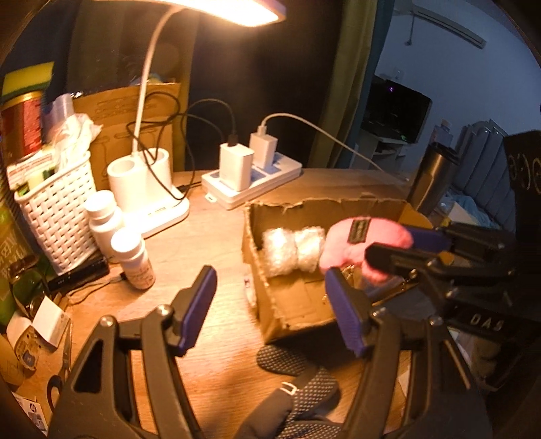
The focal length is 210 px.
Question: The dark dotted cloth closer than the spot at [330, 203]? Yes or no?
Answer: yes

Question: Is the dark TV screen more in the foreground than the spot at [180, 339]? Yes or no?
Answer: no

Question: Estimate depth: the white desk lamp near [149, 189].
Answer: about 23.7 cm

